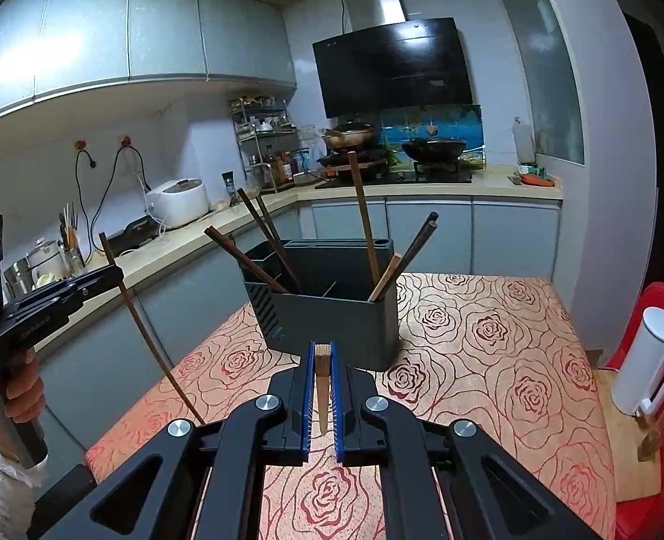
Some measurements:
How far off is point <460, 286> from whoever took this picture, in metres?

I'd say 0.526 m.

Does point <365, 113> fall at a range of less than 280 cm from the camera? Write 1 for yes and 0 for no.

1

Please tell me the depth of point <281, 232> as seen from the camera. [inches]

Roughly 49.7 in.

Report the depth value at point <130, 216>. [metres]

I'd say 1.156 m.

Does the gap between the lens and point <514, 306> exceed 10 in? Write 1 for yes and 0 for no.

1

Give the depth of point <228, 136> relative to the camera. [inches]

Around 54.3 in.

